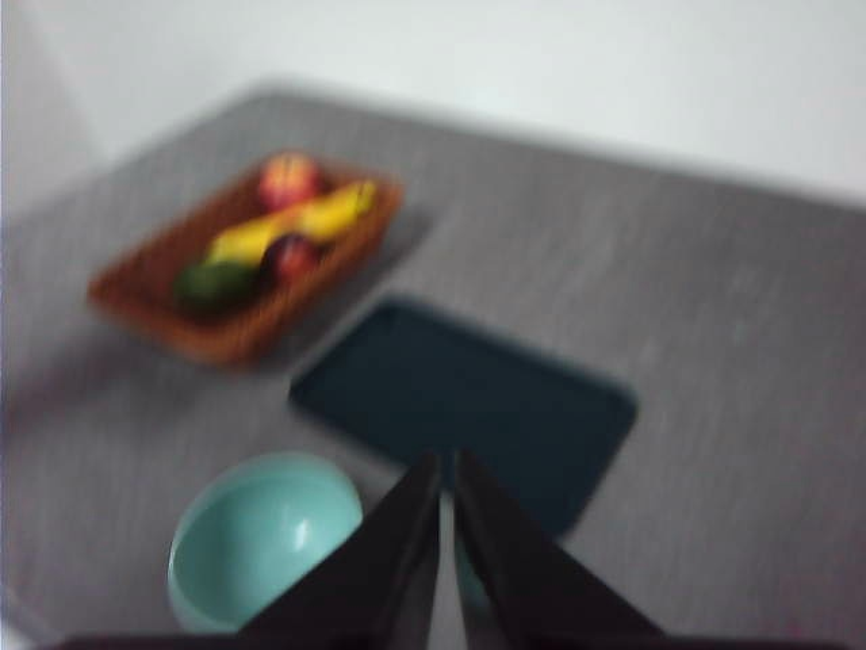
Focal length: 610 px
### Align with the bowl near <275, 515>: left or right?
left

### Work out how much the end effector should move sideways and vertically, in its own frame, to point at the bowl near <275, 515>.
left by 4.8 inches, down by 8.5 inches

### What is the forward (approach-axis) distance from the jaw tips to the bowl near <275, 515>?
about 10.0 inches

